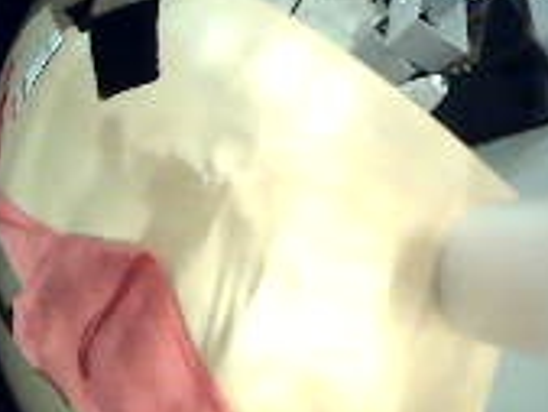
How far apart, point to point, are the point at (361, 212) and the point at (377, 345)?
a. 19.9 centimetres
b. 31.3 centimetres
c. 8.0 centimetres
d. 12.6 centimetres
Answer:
d
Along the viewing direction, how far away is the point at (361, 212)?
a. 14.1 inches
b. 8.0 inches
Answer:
b
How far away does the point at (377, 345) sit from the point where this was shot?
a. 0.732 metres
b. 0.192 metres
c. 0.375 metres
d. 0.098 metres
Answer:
b
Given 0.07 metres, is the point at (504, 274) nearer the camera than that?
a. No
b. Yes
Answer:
a
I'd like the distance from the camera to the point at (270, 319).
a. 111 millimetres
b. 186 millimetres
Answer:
b
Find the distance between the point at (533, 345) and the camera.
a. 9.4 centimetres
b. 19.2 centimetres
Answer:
a
